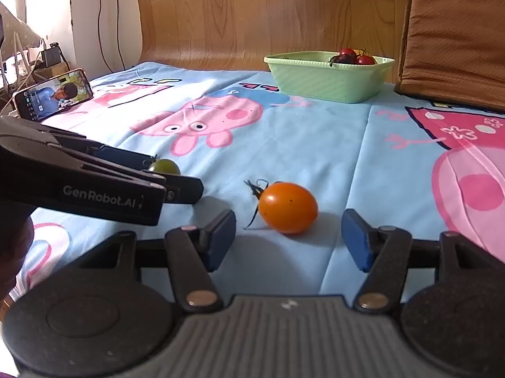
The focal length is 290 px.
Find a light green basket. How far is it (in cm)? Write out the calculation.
Location: (301, 73)
Opposite edges: (270, 70), (383, 82)
Span in the image = √((383 − 270)² + (82 − 70)²) = 114 px
True span ≈ 16.6 cm
Distance = focal length × true span / span in the image = 290 × 16.6 / 114 = 42.2 cm
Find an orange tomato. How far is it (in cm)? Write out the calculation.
Location: (288, 206)
Opposite edges: (267, 187), (308, 227)
Span in the image = √((308 − 267)² + (227 − 187)²) = 57 px
True span ≈ 3.4 cm
Distance = focal length × true span / span in the image = 290 × 3.4 / 57 = 17.3 cm
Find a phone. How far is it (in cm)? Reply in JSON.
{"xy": [59, 87], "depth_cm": 40.6}
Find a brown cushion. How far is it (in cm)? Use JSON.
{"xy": [481, 45], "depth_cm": 44.5}
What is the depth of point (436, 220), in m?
0.167
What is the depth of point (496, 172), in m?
0.206
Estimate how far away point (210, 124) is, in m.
0.321
